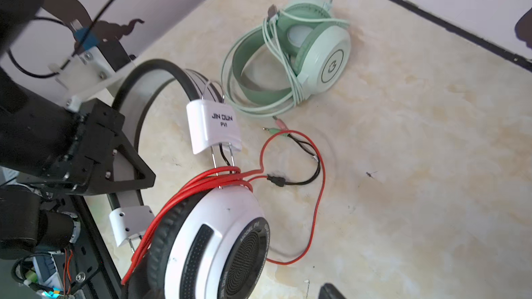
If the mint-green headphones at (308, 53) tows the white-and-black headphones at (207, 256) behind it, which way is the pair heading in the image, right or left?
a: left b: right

b: right

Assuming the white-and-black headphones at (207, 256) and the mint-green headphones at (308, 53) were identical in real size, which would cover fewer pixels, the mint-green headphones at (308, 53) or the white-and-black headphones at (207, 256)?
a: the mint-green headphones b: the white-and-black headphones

a: the mint-green headphones

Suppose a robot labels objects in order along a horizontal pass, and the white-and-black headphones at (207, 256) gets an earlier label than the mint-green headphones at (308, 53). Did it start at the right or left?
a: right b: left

b: left

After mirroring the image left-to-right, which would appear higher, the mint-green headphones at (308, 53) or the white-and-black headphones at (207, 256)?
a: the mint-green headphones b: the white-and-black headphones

a: the mint-green headphones

